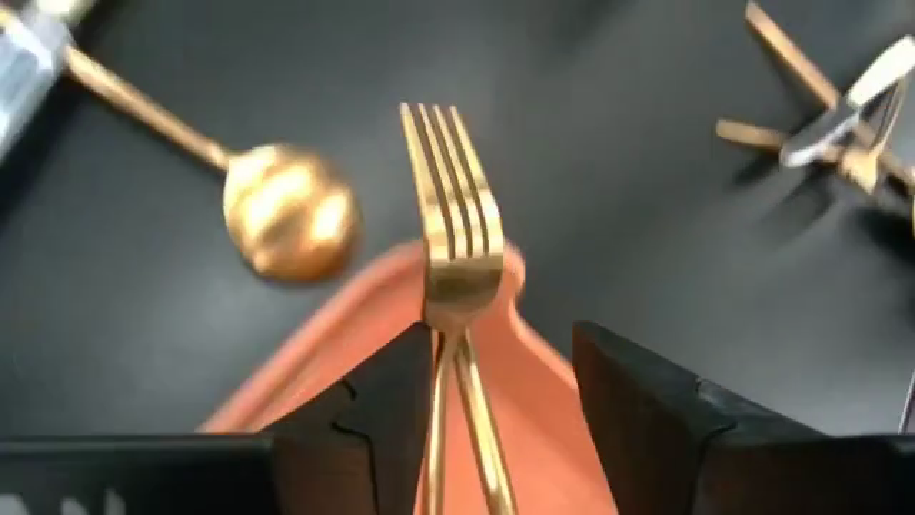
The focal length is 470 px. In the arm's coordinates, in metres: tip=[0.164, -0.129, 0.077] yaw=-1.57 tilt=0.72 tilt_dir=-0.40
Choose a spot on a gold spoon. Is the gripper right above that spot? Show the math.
Gold spoon: pixel (286, 215)
Where the gripper would land: (420, 369)
Gap right in the image ≈ -0.056 m
Gap up in the image ≈ 0.055 m
Image right, in the arm's axes = (cos(yaw), sin(yaw)) = (cos(-1.57), sin(-1.57)) = (0.001, -1.000)
Image up, in the arm's axes = (-sin(yaw), cos(yaw)) = (1.000, 0.001)
Move = gap right · image right + gap up · image up = -0.056 · (0.001, -1.000) + 0.055 · (1.000, 0.001) = (0.055, 0.056) m
Goal = tip + move = (0.164, -0.129) + (0.055, 0.056) = (0.219, -0.073) m
Length of the move = √(0.055² + 0.056²) = 0.078 m
Lined up (within 0.02 m)? 0.078 ≥ 0.02, so no
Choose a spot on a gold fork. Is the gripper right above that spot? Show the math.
Gold fork: pixel (456, 228)
Where the gripper would land: (420, 369)
Gap right in the image ≈ -0.017 m (measured in the arm's xy plane; from this camera angle, the point appears right of the landing spot)
Gap up in the image ≈ 0.022 m
Image right, in the arm's axes = (cos(yaw), sin(yaw)) = (cos(-1.57), sin(-1.57)) = (0.001, -1.000)
Image up, in the arm's axes = (-sin(yaw), cos(yaw)) = (1.000, 0.001)
Move = gap right · image right + gap up · image up = -0.017 · (0.001, -1.000) + 0.022 · (1.000, 0.001) = (0.022, 0.017) m
Goal = tip + move = (0.164, -0.129) + (0.022, 0.017) = (0.186, -0.112) m
Length of the move = √(0.022² + 0.017²) = 0.028 m
Lined up (within 0.02 m)? 0.028 ≥ 0.02, so no
